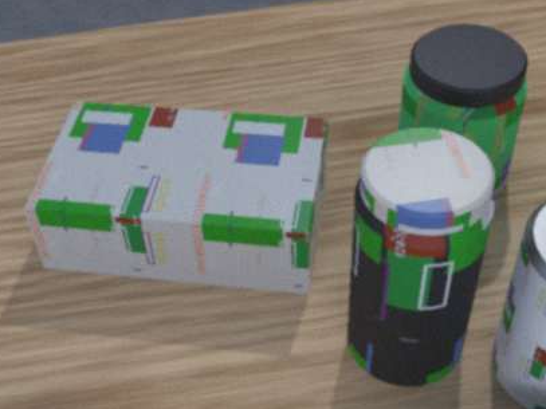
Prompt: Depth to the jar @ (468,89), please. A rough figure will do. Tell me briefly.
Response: Close to 51 cm.

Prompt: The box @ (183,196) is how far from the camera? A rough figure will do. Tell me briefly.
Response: Looks like 51 cm.

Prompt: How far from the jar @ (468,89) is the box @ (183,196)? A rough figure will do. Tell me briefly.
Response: That's roughly 18 cm.

